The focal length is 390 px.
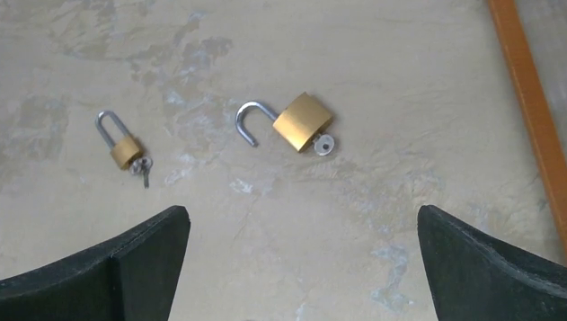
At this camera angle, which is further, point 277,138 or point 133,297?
point 277,138

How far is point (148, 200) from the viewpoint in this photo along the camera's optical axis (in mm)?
422

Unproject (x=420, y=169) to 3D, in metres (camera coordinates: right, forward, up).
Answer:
(0.127, 0.353, -0.008)

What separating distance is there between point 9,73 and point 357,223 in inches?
18.90

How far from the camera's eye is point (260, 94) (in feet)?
1.366

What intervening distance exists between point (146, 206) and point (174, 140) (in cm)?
7.6

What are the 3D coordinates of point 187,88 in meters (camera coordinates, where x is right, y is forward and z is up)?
(-0.106, 0.442, 0.079)

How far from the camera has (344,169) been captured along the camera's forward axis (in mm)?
373

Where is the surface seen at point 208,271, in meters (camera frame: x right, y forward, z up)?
(-0.073, 0.386, -0.109)

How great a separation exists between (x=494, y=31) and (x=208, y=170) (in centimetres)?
31.4

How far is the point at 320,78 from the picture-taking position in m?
0.402

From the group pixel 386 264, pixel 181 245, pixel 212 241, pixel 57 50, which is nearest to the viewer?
pixel 181 245

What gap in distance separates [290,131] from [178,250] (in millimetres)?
252

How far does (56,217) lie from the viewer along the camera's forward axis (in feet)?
1.473

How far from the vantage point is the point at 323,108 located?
0.377m

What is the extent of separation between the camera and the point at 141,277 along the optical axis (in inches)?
4.28

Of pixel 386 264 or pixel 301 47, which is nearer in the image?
pixel 386 264

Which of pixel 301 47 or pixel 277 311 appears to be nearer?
pixel 277 311

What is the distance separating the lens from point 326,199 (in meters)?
0.371

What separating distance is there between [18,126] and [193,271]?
29.9 centimetres

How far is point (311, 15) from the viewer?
42.2 centimetres

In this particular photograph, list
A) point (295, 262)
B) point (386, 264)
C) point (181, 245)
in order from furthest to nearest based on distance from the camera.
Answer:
point (295, 262), point (386, 264), point (181, 245)

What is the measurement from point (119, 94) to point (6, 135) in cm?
15.9
